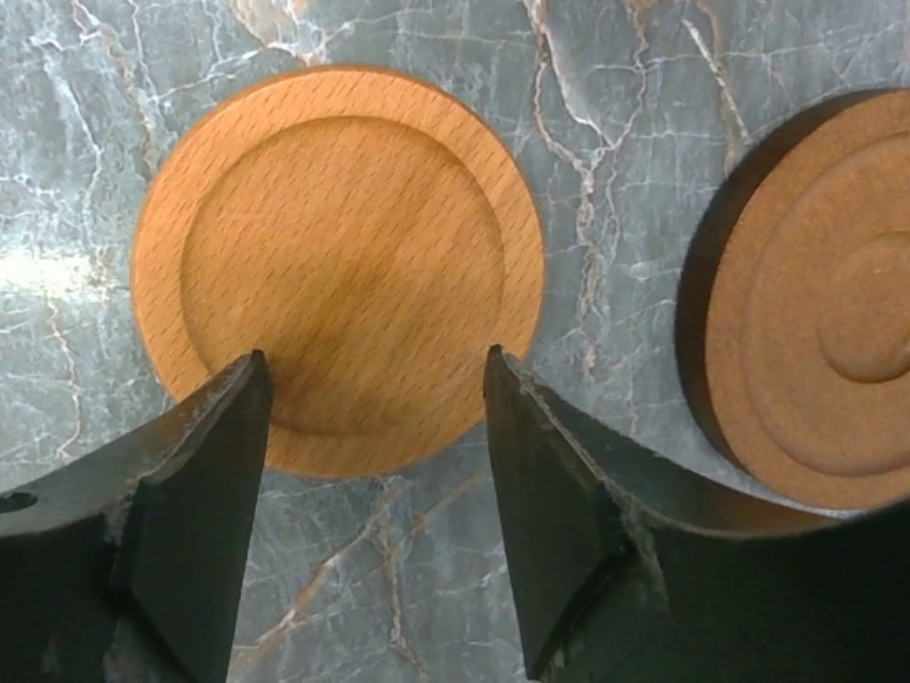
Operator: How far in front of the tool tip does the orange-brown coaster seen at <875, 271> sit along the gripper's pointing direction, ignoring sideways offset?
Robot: The orange-brown coaster seen at <875, 271> is 3.6 cm ahead.
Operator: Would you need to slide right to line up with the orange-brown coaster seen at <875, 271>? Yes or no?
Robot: yes
